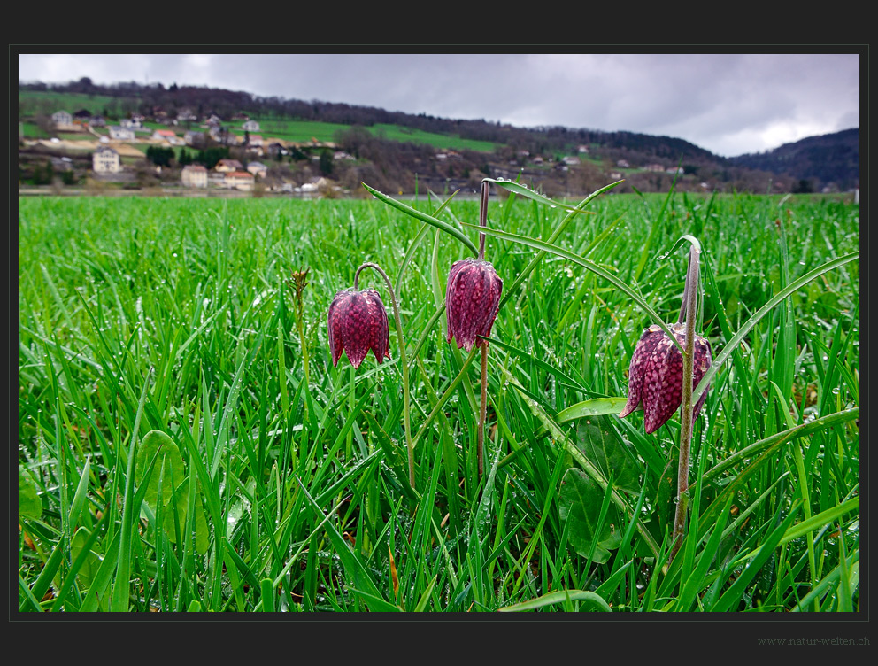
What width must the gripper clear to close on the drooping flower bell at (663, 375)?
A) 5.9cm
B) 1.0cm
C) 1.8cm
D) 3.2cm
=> D
